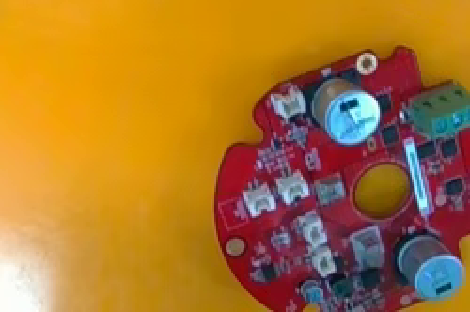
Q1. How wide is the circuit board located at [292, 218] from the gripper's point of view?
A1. 8.8 centimeters

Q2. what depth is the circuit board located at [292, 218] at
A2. 23.3 centimeters

